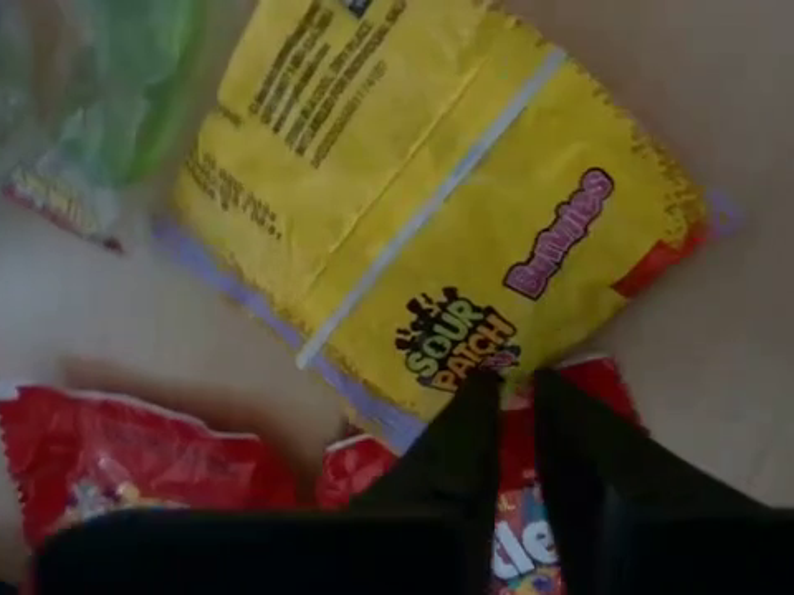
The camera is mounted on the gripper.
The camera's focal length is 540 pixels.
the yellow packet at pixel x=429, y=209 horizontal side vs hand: Left
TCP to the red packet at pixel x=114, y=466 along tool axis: 1.1 cm
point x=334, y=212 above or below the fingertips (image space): Above
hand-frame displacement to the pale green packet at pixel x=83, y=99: 8.0 cm left, 5.7 cm up, 1.0 cm forward
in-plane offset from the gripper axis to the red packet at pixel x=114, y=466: 9.4 cm left, 2.6 cm down
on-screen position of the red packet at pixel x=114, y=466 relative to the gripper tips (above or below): Below
